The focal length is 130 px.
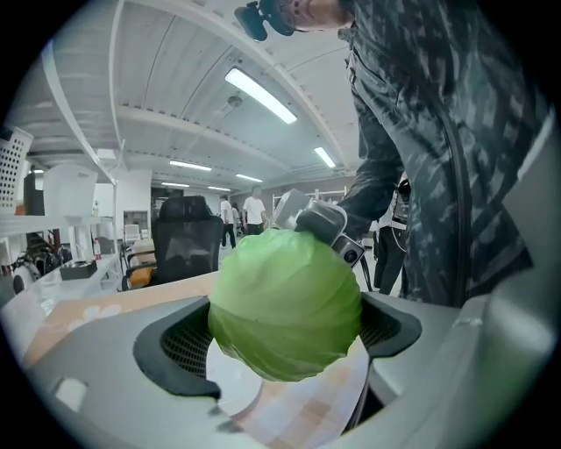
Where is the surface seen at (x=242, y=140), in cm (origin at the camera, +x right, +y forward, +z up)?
(-99.7, 289.7, 210.6)

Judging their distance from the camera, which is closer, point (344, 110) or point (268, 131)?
point (344, 110)

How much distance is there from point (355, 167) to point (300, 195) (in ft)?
16.471

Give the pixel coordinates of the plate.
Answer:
[230,386]

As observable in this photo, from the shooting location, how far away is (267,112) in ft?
6.437

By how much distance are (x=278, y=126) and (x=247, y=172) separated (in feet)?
9.018

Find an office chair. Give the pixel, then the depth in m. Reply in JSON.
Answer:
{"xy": [186, 236], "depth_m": 0.771}

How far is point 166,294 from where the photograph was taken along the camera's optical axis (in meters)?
0.314

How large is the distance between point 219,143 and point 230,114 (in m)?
0.871

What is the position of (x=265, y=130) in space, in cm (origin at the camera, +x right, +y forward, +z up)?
(-37.8, 252.3, 208.2)

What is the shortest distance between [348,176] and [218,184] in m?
4.941

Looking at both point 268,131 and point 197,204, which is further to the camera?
point 268,131

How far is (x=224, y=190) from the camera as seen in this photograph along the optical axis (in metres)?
5.117

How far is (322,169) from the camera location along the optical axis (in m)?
4.395

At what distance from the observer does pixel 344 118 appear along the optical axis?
1.981m

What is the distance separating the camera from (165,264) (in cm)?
68.5

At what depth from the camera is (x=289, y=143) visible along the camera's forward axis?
10.001ft

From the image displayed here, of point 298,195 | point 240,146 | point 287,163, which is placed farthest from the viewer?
point 287,163

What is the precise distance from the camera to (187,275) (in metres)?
0.736

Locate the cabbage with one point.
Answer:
(285, 302)
